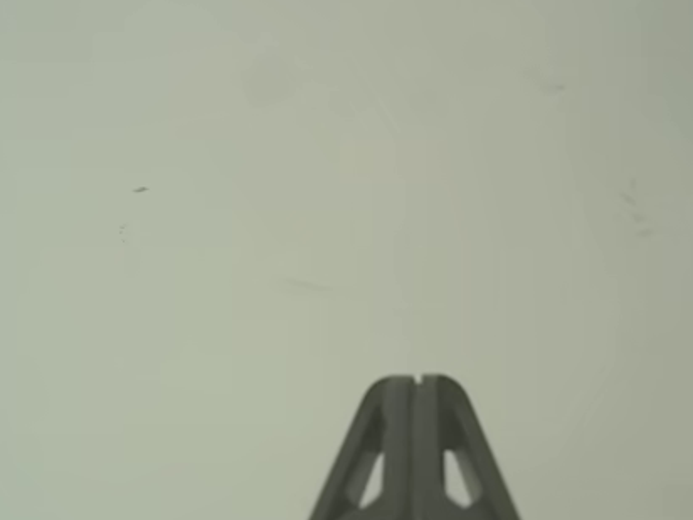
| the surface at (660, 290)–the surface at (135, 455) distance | 47.3 centimetres. |
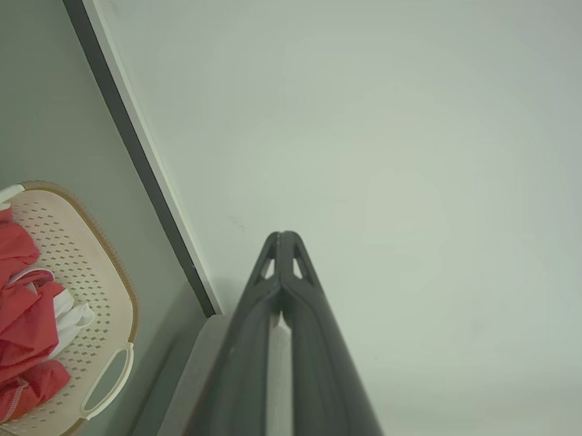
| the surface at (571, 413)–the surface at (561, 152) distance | 72.7 centimetres. |
